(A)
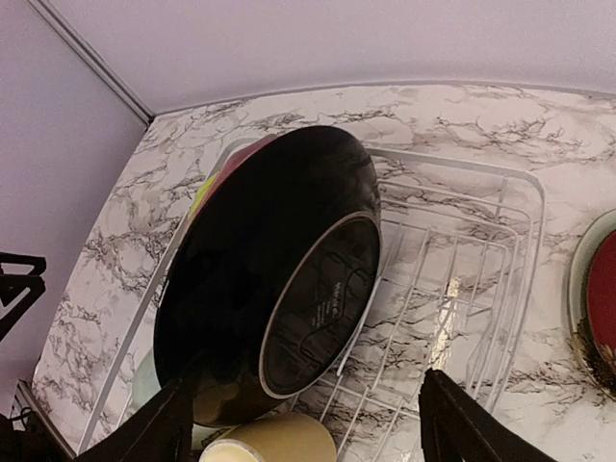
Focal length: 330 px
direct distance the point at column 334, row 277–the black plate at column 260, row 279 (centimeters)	7
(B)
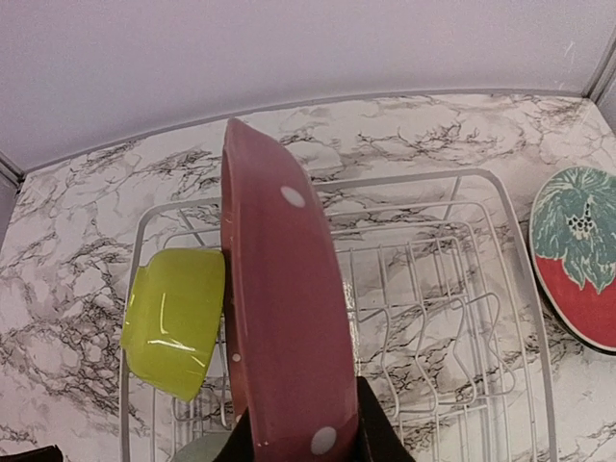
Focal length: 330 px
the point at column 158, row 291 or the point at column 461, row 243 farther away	point at column 461, row 243
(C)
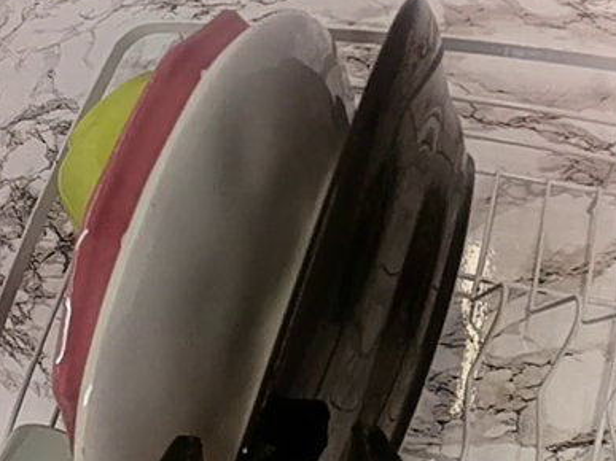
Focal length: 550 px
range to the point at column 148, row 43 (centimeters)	44
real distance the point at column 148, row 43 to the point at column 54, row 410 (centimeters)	31
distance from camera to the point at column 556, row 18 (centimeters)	34
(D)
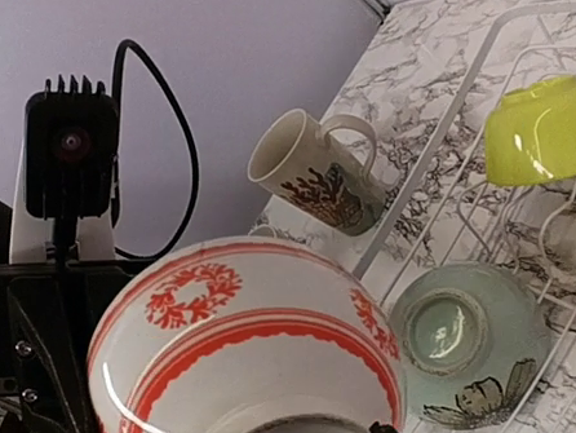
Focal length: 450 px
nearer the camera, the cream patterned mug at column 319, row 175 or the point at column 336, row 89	cream patterned mug at column 319, row 175
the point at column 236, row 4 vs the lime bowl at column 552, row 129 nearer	lime bowl at column 552, row 129
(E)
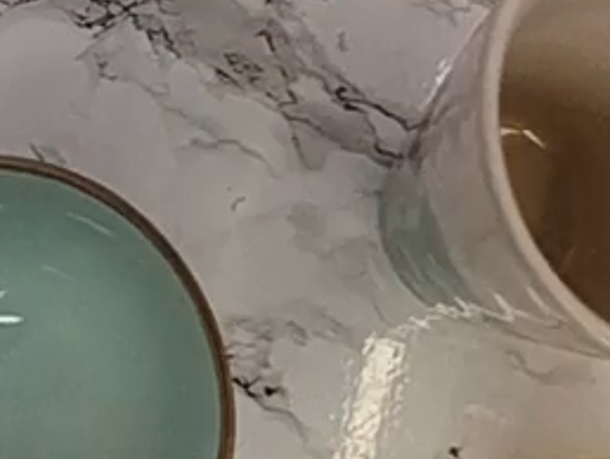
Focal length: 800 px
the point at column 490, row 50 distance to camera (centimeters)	13
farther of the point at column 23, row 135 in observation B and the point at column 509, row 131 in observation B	point at column 23, row 135 in observation B
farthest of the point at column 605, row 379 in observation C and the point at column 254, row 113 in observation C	point at column 605, row 379 in observation C
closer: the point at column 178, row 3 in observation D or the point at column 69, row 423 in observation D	point at column 69, row 423 in observation D
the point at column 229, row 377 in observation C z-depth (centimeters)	11
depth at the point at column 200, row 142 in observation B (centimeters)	46
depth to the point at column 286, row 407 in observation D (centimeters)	9
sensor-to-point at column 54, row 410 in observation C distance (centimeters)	34
